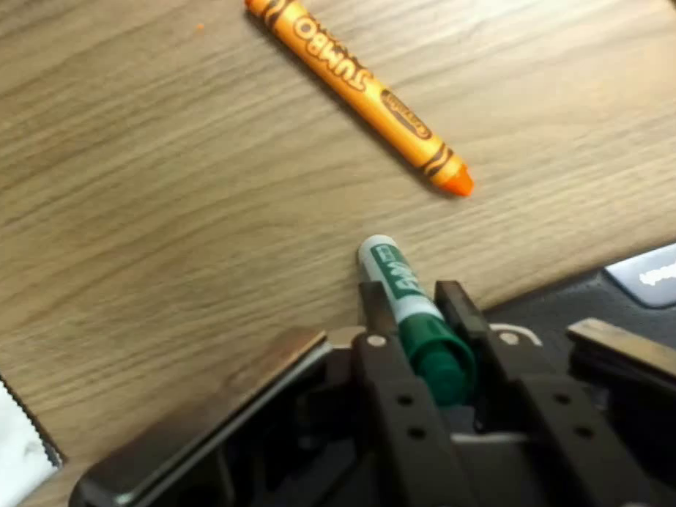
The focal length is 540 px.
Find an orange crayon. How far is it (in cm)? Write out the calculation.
Location: (391, 119)
Edge pixels: (350, 104), (375, 78)
Span in pixels = √((375 − 350)² + (104 − 78)²) = 36 px
Actual span ≈ 1.4 cm
Depth = focal length × actual span / span in pixels = 540 × 1.4 / 36 = 21.0 cm
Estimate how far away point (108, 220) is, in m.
0.249
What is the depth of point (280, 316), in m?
0.259
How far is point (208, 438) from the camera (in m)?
0.094
